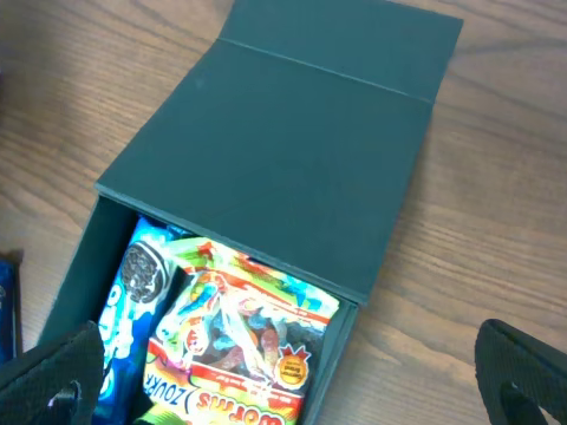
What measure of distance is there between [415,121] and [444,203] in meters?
0.07

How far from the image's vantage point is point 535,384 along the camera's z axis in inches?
2.79

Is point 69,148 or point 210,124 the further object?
point 69,148

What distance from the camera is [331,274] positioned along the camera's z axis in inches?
9.32

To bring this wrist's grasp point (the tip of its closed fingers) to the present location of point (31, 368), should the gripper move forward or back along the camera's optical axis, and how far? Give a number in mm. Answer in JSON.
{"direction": "back", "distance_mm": 23}

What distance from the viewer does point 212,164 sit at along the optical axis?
277 millimetres

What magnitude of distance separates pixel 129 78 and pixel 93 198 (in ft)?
0.39

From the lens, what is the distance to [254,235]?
0.25 m

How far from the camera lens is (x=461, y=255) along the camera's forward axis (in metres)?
0.30

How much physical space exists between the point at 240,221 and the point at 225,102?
113mm

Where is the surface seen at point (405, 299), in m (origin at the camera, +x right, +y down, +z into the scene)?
(0.097, 0.068, 0.302)

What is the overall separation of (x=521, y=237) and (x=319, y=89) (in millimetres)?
198

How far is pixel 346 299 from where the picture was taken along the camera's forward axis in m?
0.23

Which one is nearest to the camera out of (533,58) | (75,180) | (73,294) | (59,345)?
(59,345)

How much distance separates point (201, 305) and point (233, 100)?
16.5 cm

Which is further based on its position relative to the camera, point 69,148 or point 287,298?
point 69,148

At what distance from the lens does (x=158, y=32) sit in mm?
365

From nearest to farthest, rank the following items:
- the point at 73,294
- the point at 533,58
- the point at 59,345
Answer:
the point at 59,345, the point at 73,294, the point at 533,58

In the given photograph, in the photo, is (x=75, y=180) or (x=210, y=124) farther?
(x=75, y=180)

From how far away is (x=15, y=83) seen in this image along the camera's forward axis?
1.264ft

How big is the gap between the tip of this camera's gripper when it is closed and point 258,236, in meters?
0.16

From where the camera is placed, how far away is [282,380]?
289mm

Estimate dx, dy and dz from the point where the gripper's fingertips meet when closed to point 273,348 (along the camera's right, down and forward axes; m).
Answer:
(-0.007, 0.070, 0.199)

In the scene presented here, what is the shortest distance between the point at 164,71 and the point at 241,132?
0.12m

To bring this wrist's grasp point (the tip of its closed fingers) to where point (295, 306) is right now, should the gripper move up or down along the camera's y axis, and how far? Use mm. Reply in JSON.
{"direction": "down", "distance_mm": 36}

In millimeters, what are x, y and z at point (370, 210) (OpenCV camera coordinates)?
(59, -1, 260)

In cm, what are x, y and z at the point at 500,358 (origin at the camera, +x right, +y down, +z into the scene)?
(4.7, 3.2, 8.3)
